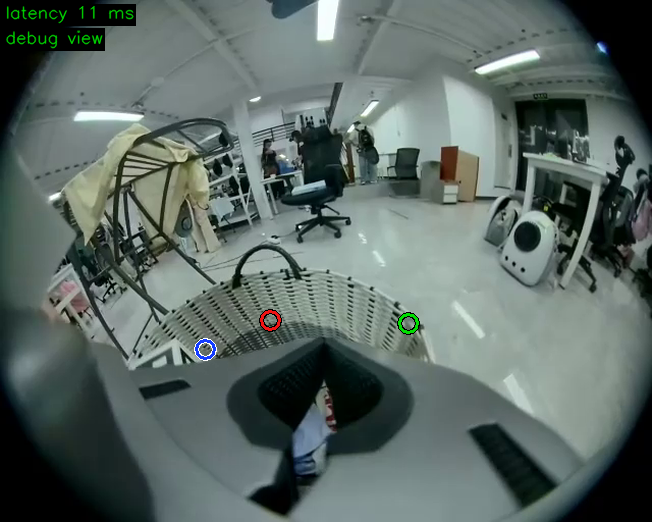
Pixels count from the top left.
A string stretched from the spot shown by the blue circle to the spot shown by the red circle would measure 165 mm.
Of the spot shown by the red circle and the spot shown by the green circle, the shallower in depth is the spot shown by the green circle.
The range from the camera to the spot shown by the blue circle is 255 mm.
